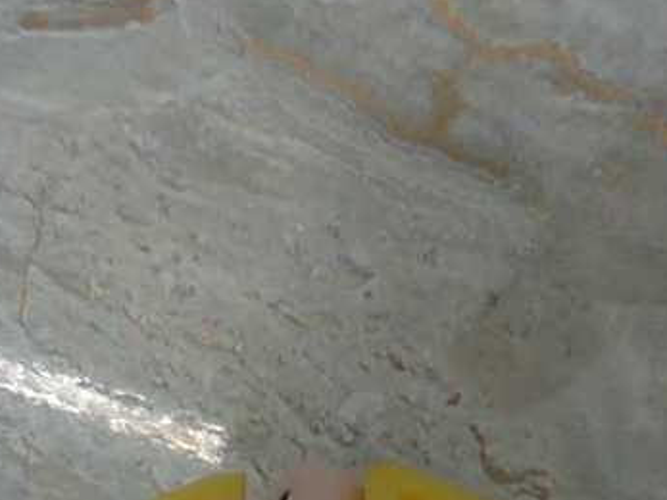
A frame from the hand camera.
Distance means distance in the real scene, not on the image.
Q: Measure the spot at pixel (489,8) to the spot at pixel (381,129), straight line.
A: 0.9 inches
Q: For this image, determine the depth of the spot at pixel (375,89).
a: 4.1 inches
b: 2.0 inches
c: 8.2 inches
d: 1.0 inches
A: a
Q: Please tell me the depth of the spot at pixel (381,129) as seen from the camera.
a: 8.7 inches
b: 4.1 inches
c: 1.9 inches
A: b
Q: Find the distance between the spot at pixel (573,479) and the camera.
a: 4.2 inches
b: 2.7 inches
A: a
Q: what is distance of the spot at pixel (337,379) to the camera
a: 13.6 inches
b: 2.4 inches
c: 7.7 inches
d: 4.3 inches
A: d
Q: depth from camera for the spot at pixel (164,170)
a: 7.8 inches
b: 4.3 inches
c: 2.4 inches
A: b
